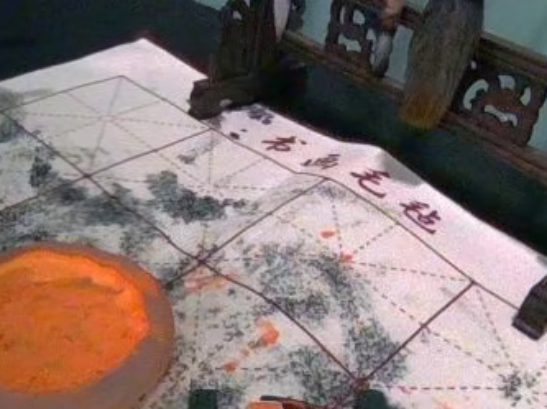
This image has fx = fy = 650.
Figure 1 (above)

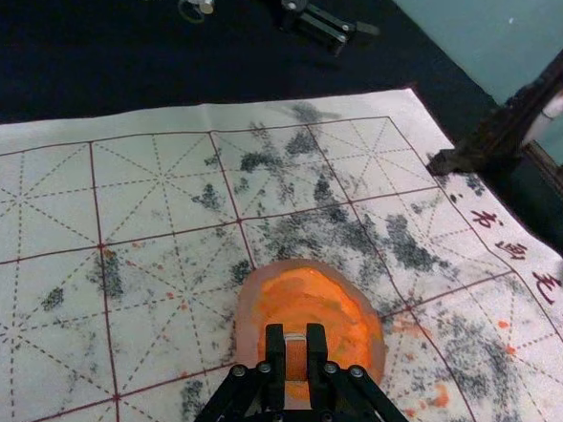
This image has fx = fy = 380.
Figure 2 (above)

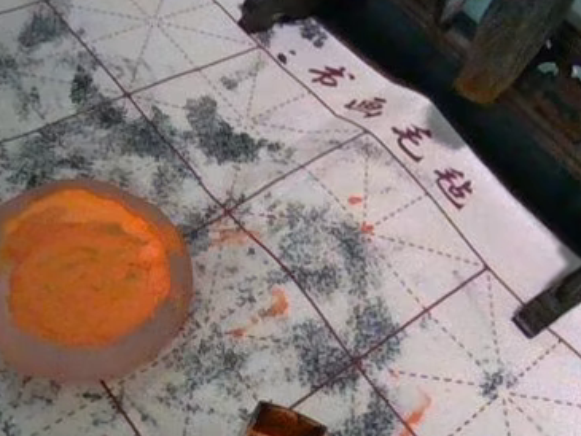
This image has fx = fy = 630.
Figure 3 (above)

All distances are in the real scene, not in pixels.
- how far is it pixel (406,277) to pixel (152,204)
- Best guess: 13.0 cm.
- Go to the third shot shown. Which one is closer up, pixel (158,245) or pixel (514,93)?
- Pixel (158,245).
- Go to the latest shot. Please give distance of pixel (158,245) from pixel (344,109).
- Somewhere around 15.6 cm.
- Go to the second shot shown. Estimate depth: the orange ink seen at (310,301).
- Roughly 24.5 cm from the viewpoint.
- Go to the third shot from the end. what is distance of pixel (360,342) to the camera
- 28.5 cm, roughly.
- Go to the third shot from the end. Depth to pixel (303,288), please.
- Its depth is about 30.2 cm.
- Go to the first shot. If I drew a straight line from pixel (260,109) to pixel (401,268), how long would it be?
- Close to 18.4 cm.
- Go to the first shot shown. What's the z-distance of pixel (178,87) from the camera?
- I'd say 47.5 cm.
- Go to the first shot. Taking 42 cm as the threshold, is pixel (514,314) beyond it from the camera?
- no
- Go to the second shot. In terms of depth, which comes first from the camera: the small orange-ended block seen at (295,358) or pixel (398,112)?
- Closer: the small orange-ended block seen at (295,358)
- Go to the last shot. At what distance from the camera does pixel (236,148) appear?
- Pixel (236,148) sits about 35.1 cm away.
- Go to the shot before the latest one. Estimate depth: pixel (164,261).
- Estimated at 25.7 cm.
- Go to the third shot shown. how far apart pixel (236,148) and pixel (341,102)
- About 7.7 cm, straight-line.
